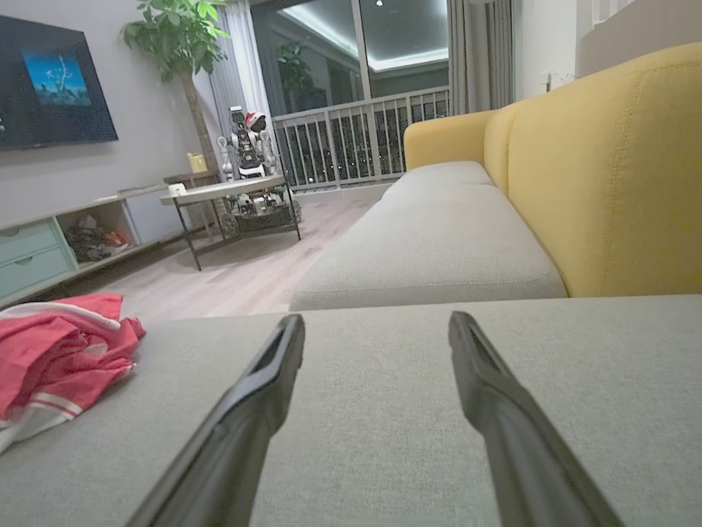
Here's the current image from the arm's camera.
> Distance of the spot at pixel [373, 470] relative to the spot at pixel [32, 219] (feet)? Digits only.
7.4
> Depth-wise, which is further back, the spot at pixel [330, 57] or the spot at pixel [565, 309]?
spot at pixel [330, 57]
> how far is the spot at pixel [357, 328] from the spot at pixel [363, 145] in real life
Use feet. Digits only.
10.7
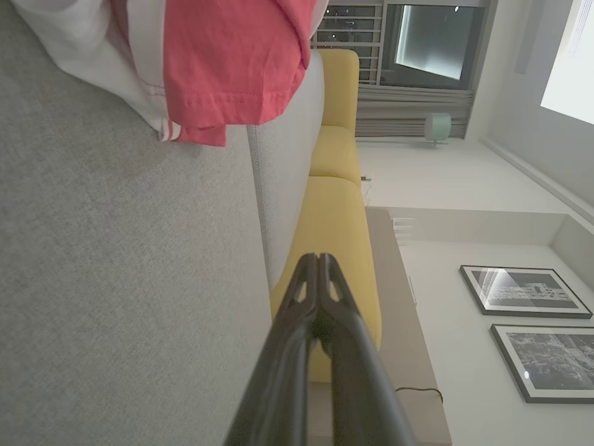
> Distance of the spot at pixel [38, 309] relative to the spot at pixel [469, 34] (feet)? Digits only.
12.7
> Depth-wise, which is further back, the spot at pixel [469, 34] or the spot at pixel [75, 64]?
spot at pixel [469, 34]
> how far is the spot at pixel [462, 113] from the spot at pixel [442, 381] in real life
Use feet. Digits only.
9.4
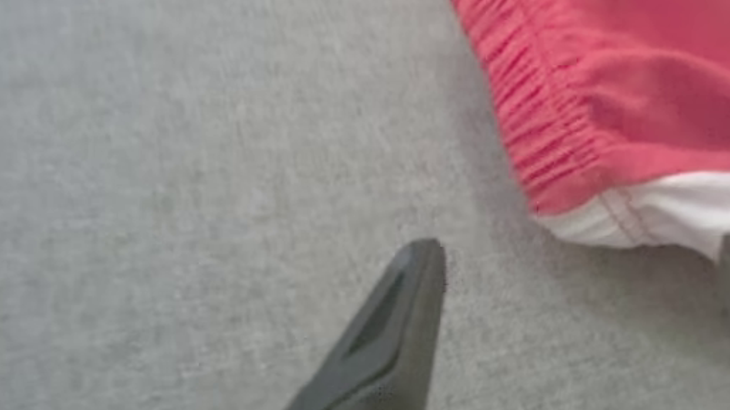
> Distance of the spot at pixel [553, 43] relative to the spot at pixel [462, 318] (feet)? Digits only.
0.2
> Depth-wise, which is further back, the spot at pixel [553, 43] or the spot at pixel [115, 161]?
spot at pixel [115, 161]
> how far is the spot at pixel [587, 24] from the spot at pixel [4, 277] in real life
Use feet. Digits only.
0.4
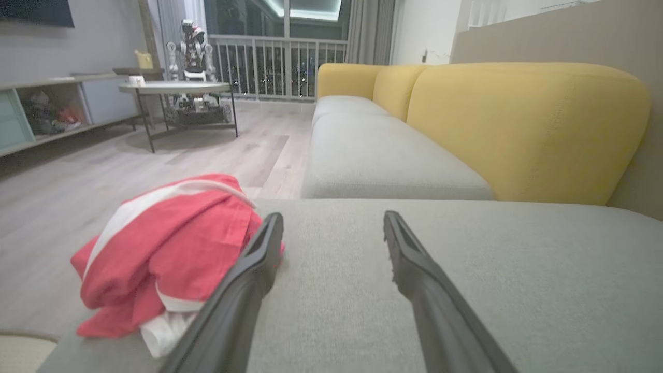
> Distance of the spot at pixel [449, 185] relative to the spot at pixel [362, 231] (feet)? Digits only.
1.4
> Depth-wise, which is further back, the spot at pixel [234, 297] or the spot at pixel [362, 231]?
spot at pixel [362, 231]
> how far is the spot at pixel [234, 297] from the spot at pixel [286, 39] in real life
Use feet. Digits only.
11.7
